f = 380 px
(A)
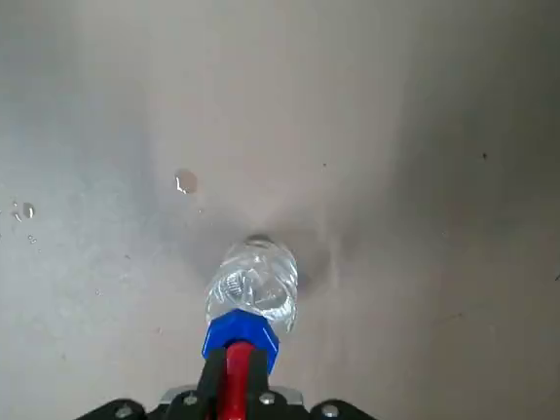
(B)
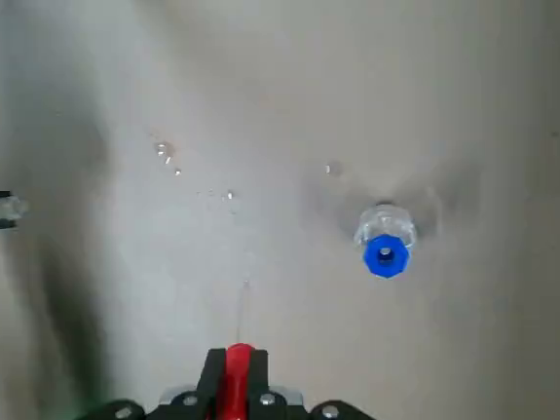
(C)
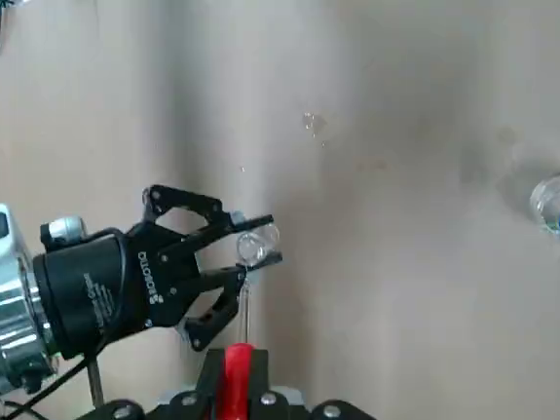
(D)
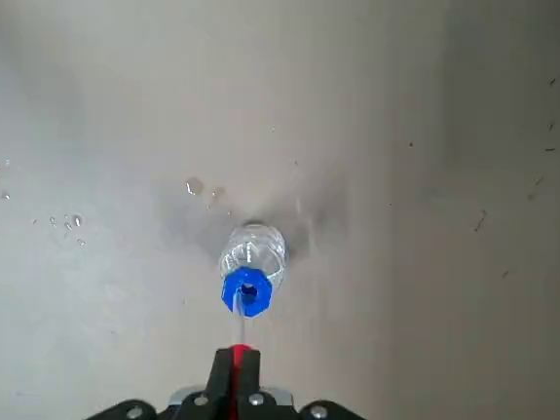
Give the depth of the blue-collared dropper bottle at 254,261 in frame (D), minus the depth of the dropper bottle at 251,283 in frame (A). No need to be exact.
7 centimeters.
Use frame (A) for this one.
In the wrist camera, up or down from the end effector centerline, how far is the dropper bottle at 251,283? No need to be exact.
Up by 2 centimeters.
